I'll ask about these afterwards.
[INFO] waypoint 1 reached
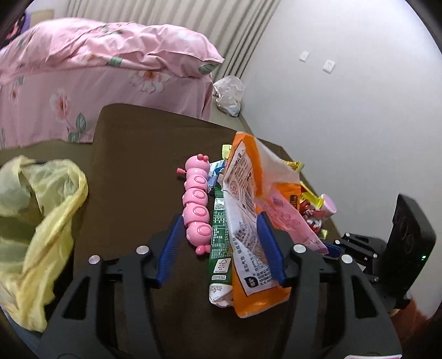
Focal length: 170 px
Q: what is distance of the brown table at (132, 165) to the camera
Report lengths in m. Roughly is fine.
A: 0.22 m.
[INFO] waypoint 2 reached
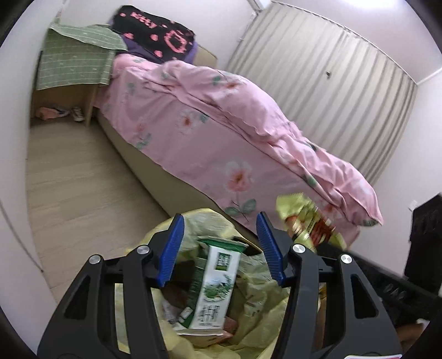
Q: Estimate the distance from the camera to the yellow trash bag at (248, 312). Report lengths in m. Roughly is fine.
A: 0.19 m.
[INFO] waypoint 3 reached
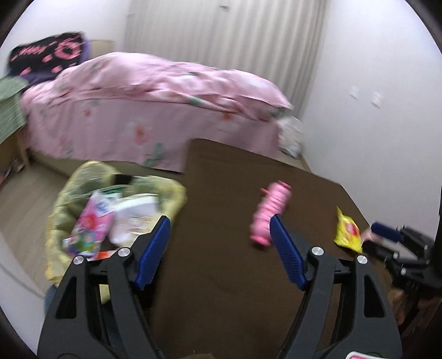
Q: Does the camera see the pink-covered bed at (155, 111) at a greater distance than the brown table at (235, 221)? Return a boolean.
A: True
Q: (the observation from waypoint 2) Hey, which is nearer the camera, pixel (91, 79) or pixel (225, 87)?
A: Pixel (225, 87).
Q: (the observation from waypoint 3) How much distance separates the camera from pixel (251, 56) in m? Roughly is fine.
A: 1.76 m.
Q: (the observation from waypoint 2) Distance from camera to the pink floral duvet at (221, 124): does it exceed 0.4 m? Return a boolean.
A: True
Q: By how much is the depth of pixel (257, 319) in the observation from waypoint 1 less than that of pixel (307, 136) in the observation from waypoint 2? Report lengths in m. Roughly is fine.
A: 1.85 m.
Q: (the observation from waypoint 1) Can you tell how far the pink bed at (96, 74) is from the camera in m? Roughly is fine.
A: 0.31 m.
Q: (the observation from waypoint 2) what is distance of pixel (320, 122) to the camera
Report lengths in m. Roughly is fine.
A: 1.86 m.
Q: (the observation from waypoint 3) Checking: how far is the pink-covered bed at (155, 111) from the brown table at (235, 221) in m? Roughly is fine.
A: 0.46 m.
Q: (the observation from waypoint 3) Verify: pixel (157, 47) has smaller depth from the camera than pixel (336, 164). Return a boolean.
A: False
